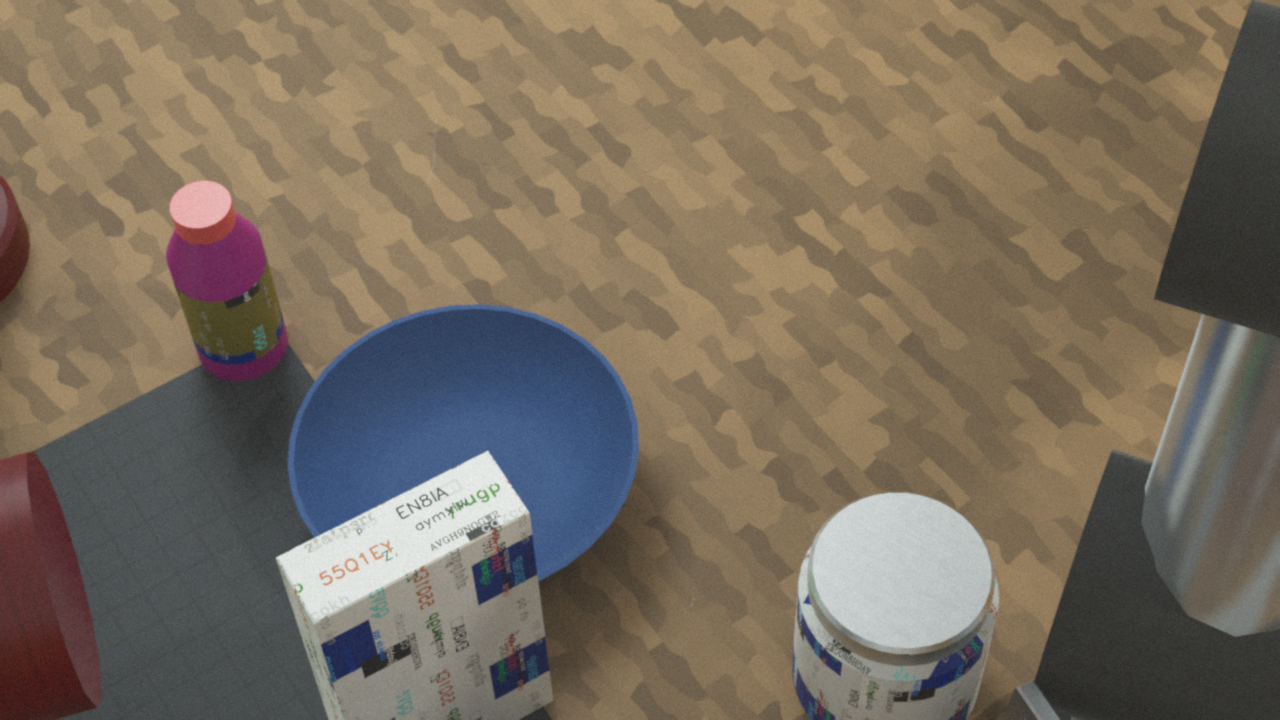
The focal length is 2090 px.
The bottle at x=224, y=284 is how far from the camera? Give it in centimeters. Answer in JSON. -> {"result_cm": 104.3}
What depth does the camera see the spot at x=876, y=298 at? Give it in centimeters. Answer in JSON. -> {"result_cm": 113.1}
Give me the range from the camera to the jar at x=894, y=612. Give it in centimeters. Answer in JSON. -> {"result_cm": 90.4}
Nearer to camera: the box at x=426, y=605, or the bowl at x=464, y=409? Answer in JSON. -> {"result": "box"}
